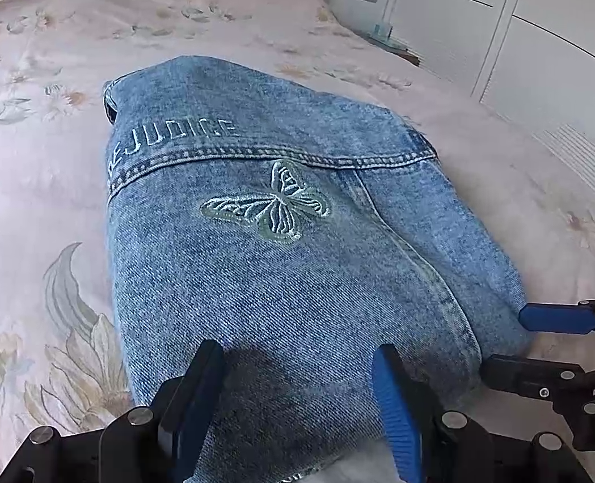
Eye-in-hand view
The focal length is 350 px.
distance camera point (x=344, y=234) 18.5 centimeters.
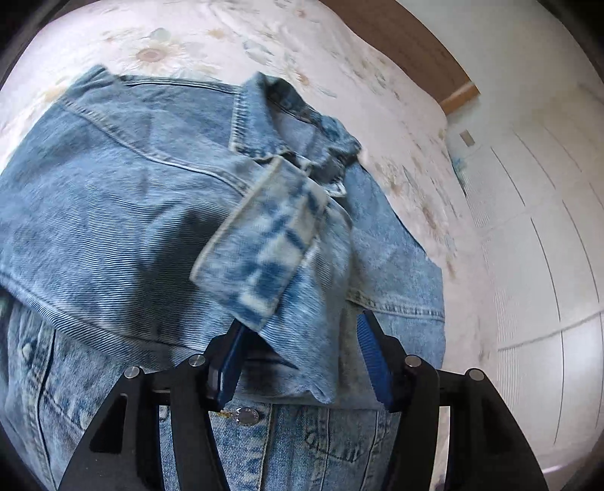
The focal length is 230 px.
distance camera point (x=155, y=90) 15.7 centimeters.
